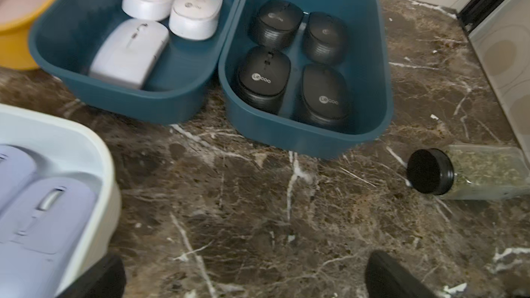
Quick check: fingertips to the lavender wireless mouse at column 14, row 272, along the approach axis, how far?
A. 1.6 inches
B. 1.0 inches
A
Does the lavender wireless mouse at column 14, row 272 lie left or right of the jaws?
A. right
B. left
B
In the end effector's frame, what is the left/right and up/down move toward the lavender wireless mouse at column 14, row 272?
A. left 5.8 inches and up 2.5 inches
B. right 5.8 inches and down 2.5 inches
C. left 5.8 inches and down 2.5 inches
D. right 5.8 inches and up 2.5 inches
C
